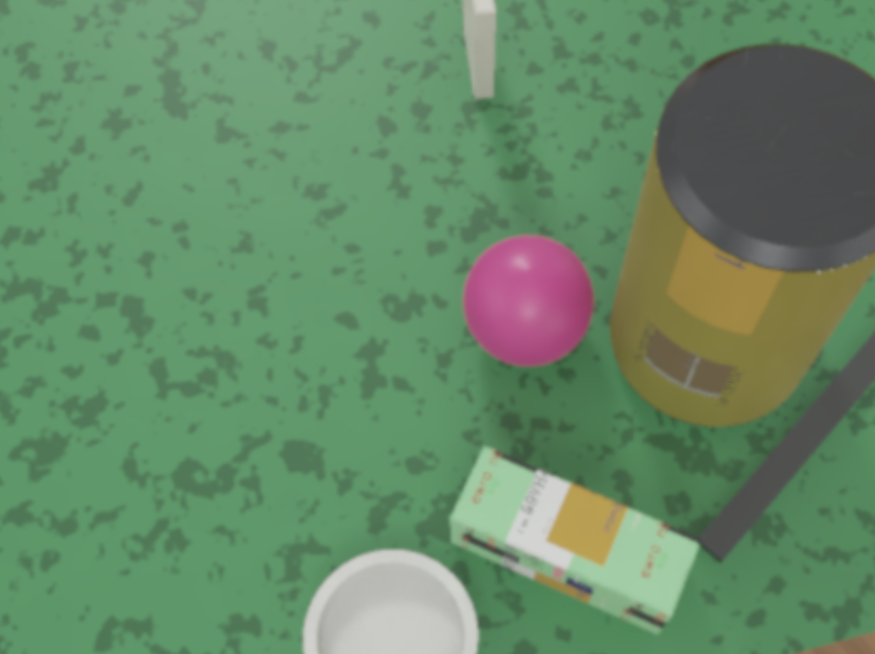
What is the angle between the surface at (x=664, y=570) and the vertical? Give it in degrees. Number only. 90
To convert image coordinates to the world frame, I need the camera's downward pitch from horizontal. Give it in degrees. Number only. 66
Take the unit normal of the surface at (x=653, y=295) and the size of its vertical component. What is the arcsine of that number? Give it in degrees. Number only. 0
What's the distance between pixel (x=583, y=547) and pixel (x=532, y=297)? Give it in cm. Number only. 7.7
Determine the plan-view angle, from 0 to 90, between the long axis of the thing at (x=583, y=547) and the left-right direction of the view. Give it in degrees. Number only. 25
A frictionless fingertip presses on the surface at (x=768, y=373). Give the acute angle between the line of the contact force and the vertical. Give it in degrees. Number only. 90
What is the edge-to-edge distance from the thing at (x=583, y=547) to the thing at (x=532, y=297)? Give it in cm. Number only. 3.3
